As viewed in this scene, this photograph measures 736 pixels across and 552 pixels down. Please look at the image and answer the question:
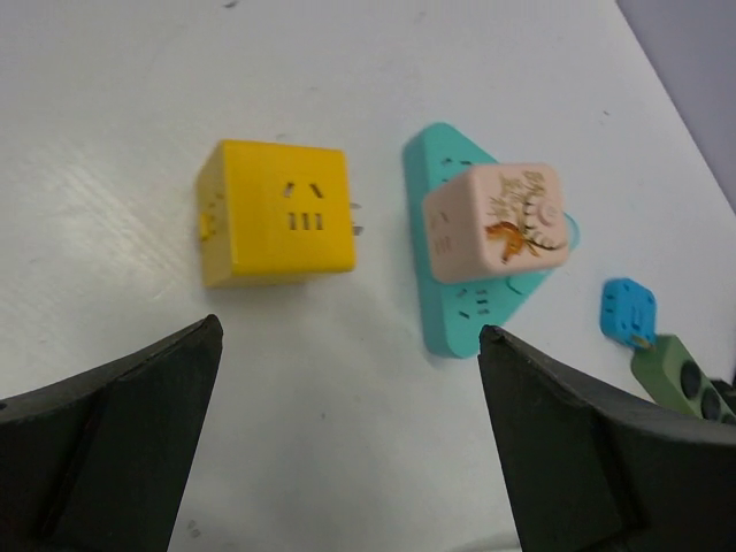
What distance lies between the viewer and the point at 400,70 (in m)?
0.315

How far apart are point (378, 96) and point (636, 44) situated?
1.240 ft

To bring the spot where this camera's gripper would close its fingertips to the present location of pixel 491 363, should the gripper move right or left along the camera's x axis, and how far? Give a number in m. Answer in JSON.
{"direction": "right", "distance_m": 0.043}

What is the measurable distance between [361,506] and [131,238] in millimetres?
195

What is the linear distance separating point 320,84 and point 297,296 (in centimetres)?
13.4

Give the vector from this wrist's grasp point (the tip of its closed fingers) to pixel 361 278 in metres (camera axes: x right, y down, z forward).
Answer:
(0.003, -0.018, 0.131)

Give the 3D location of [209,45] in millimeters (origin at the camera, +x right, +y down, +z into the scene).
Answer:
(-86, -129, 247)

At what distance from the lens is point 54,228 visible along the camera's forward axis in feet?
0.657

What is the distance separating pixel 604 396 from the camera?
8.7 centimetres

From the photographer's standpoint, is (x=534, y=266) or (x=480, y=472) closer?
(x=534, y=266)

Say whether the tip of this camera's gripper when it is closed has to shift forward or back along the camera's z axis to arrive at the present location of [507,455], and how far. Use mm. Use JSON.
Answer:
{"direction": "back", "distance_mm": 31}

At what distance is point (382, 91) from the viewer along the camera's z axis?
1.001ft

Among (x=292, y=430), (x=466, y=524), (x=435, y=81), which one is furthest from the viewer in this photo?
(x=435, y=81)

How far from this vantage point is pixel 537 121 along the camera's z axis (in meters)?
0.390

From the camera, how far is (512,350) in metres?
0.116

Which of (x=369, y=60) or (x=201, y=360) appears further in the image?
(x=369, y=60)

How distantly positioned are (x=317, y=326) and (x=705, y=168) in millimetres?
564

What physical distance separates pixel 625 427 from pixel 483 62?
35.9 cm

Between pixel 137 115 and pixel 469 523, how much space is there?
1.049 ft

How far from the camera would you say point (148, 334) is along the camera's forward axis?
0.708ft

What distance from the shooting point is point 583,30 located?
444 mm

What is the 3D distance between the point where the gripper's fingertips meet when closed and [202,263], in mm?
112

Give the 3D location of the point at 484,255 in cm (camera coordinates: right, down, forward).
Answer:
(5.8, -1.1, 22.0)

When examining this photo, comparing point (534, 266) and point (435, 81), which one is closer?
point (534, 266)

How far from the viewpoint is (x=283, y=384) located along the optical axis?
0.247 meters

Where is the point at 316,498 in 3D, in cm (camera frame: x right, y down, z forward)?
(-2.8, 12.3, 25.0)

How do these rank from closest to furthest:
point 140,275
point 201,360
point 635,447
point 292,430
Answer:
point 635,447 < point 201,360 < point 140,275 < point 292,430
